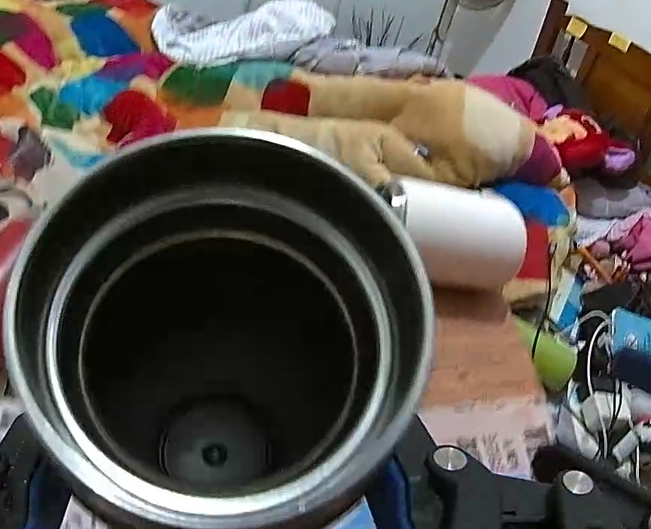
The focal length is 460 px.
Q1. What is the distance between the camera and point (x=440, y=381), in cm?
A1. 35.6

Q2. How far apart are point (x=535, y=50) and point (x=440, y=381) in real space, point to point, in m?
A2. 1.652

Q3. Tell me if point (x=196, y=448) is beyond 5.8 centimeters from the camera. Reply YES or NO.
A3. YES.

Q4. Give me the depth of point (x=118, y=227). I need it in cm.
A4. 9.8

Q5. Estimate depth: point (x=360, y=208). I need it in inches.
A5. 4.0

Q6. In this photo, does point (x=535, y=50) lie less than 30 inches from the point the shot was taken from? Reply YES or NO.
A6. NO.

